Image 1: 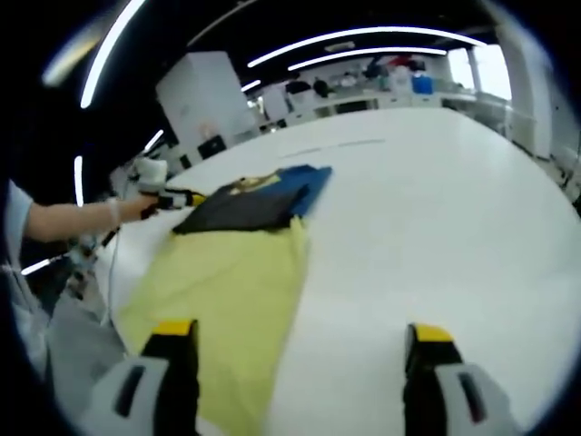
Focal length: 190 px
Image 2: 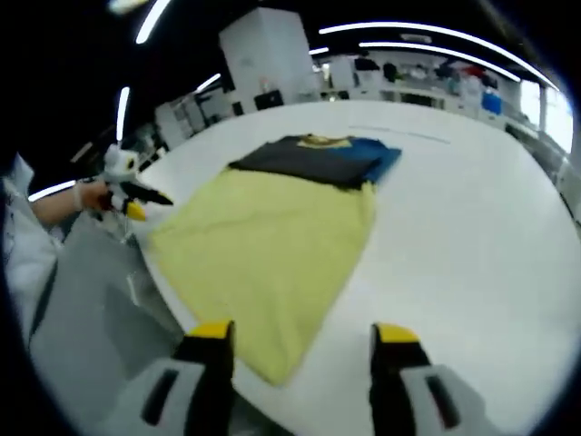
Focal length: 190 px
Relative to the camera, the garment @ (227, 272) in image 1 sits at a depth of 22 cm.
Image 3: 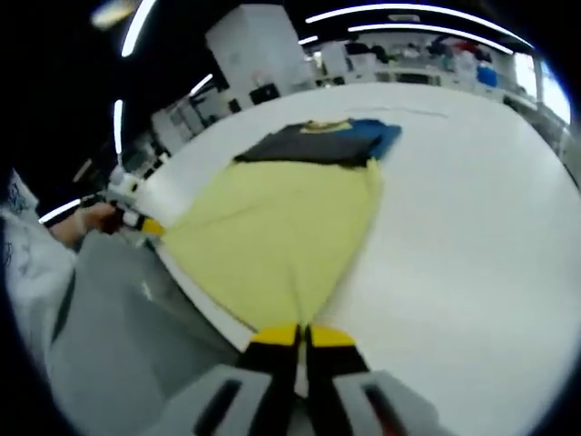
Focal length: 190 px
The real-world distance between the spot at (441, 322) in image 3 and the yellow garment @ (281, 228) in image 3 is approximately 18 cm.
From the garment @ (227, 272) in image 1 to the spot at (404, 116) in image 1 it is 78 cm.
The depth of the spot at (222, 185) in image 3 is 36 cm.
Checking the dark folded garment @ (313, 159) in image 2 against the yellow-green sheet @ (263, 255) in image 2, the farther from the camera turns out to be the dark folded garment.
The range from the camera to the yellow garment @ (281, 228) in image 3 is 21 cm.
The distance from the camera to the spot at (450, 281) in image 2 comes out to 13 cm.
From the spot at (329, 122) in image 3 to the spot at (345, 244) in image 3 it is 38 cm.
